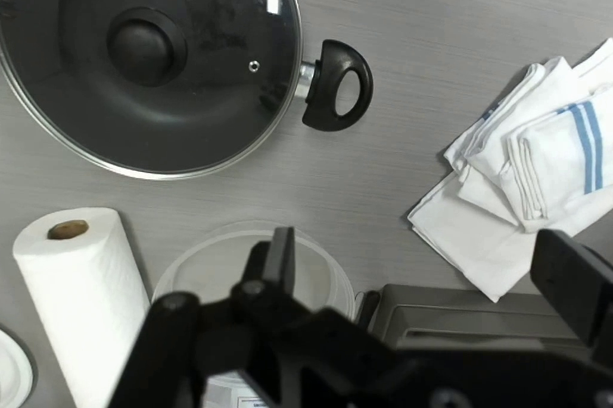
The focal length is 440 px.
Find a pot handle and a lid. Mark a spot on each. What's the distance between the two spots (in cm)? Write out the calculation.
Pot handle: pixel (341, 60), depth ≈ 38.6 cm
Lid: pixel (151, 62), depth ≈ 32.2 cm
Gap across the image ≈ 14.3 cm
Depth gap = 38.6 - 32.2 = 6.4 cm
Distance = sqrt(gap across the image^2 + depth gap^2) = sqrt(14.3^2 + 6.4^2) = 15.7 cm
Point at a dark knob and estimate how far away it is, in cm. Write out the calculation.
Position in the image: (145, 38)
Opposite edges: (117, 69), (174, 24)
Apparent span = sqrt((174 - 117)^2 + (69 - 24)^2) = 73 px
Physical span ≈ 5.4 cm
Depth = focal length * physical span / apparent span = 440 * 5.4 / 73 = 32.5 cm
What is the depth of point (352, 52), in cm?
38.4
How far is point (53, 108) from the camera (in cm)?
38.5
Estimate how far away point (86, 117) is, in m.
0.406
